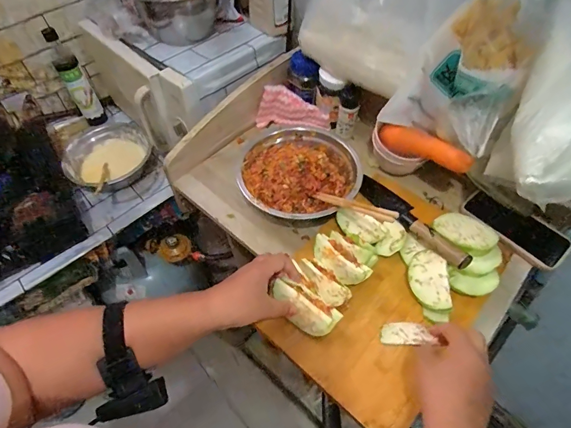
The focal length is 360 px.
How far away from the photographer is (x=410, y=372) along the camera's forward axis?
0.465m

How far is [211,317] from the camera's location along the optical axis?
0.430 metres

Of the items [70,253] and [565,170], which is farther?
[70,253]

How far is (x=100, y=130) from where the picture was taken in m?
0.958

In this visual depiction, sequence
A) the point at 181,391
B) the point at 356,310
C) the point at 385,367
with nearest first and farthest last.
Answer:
the point at 385,367 < the point at 356,310 < the point at 181,391

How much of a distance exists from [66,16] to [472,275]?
1.057 metres

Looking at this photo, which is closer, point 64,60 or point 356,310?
point 356,310

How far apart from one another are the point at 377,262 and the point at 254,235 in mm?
212

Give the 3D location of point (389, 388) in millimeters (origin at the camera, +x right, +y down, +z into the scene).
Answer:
(130, 220, 457)

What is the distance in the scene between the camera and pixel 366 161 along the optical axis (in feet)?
2.285

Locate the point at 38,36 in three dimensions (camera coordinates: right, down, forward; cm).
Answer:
(-60.4, -43.4, 89.0)

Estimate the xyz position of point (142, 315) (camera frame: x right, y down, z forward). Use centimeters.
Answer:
(-15.9, 11.4, 40.6)

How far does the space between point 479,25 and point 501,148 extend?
17.7 centimetres

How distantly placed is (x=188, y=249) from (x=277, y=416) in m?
0.766

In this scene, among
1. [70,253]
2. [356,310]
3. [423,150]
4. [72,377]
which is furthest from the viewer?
[70,253]

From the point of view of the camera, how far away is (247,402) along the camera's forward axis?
137.3 cm

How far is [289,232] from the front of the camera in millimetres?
621

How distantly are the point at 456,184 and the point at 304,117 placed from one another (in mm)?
324

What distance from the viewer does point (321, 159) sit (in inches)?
24.71

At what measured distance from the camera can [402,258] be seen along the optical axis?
555 millimetres

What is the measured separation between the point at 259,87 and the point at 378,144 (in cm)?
26.6

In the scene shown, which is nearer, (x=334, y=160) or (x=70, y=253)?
(x=334, y=160)

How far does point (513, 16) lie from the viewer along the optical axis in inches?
17.70
